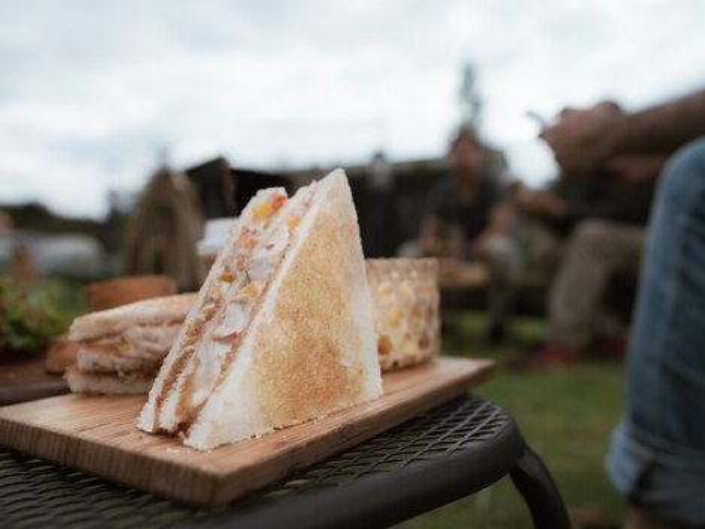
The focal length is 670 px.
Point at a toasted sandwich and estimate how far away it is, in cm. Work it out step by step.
Position in the image: (274, 323)
Edges: (199, 447), (349, 191)
Apparent size = sqrt((349 - 199)**2 + (447 - 191)**2) = 297 px
Real size ~ 13.0 cm
Distance = focal length * real size / apparent size = 670 * 13.0 / 297 = 29.3 cm
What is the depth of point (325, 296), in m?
0.305
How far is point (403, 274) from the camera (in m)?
0.397
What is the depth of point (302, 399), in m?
0.283
